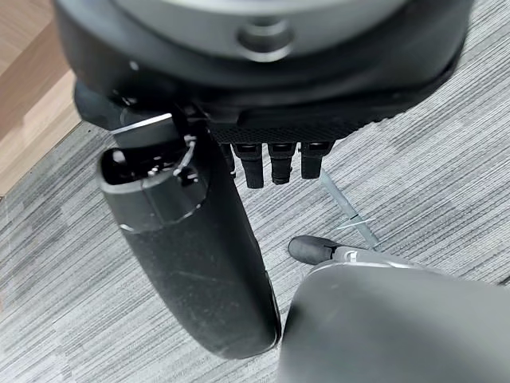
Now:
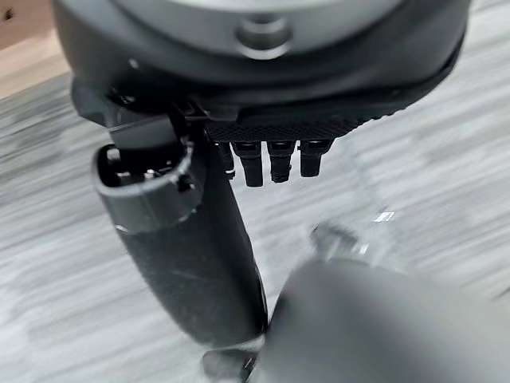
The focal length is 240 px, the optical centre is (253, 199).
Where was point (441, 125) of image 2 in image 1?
hidden
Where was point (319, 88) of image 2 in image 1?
on the gripper
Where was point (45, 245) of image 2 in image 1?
[83, 305]
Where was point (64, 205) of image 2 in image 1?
[87, 269]
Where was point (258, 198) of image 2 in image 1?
hidden
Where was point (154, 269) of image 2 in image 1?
on the gripper
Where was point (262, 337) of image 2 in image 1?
on the gripper
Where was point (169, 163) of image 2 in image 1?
on the gripper
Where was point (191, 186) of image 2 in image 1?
on the gripper
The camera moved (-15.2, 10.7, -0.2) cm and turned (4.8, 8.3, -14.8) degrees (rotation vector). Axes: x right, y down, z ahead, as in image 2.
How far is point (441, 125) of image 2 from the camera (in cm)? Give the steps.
In image 1: hidden, so can't triangulate
Depth: about 61.2 cm
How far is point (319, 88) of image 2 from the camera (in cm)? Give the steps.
In image 1: it moves with the camera, so can't triangulate
Depth: about 5.5 cm
